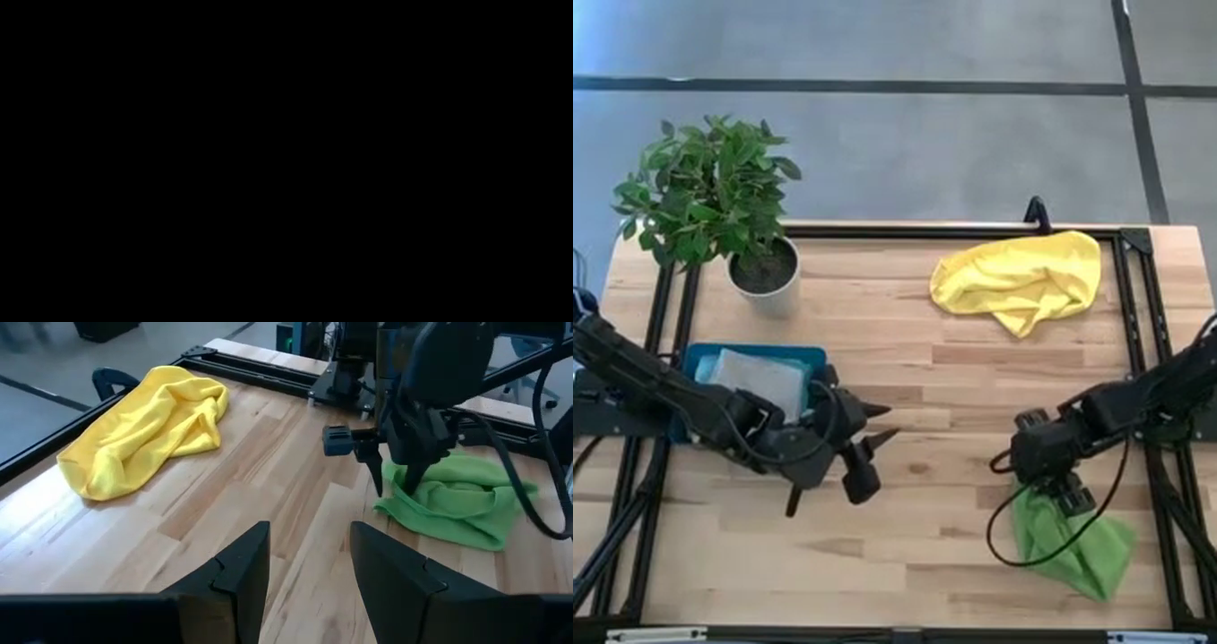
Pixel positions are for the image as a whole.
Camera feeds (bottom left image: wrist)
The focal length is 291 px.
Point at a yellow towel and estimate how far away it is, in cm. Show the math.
Location: (144, 433)
Edges: (62, 472), (224, 387)
Span in the image = sqrt((224 - 62)^2 + (472 - 387)^2) = 183 px
Physical span ≈ 29.9 cm
Distance from the camera = focal length * physical span / span in the image = 291 * 29.9 / 183 = 47.5 cm
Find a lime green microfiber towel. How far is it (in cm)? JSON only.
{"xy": [457, 502], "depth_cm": 37.5}
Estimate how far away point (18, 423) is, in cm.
194.7
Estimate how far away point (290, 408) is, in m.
0.577
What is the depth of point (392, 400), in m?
0.295
